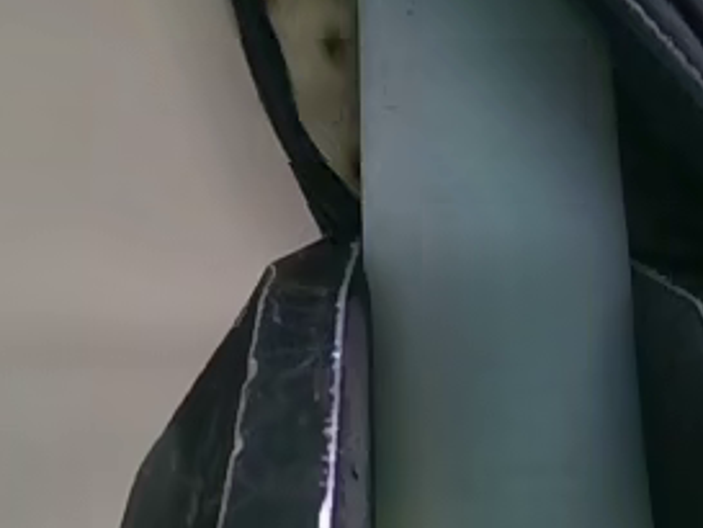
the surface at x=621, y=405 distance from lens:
3.2 inches
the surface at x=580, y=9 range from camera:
3.4 inches
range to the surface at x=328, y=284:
3.2 inches
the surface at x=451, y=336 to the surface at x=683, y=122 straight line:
1.0 inches
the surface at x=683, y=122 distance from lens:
2.9 inches
